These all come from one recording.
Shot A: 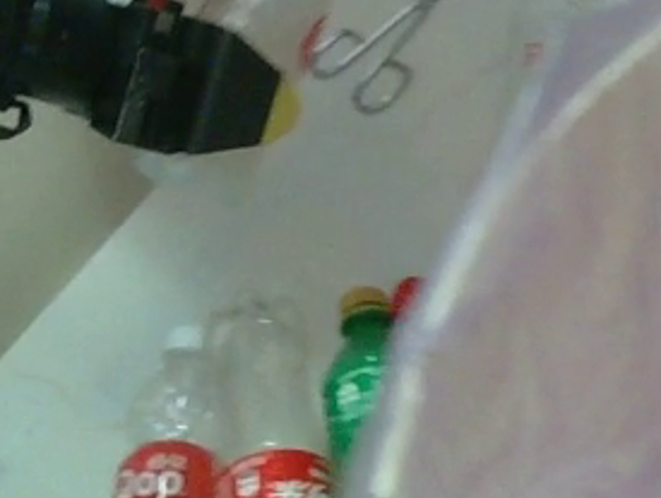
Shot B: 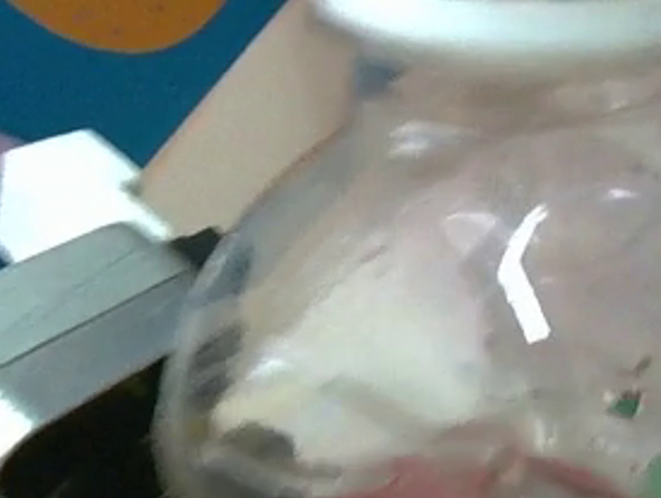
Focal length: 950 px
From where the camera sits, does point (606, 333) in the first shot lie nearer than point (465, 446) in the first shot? no
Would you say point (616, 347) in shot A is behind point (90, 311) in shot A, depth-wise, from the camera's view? no
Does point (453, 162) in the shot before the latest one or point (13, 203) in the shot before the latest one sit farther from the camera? point (13, 203) in the shot before the latest one
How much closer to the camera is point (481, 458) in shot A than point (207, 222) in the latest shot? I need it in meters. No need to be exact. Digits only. 0.46
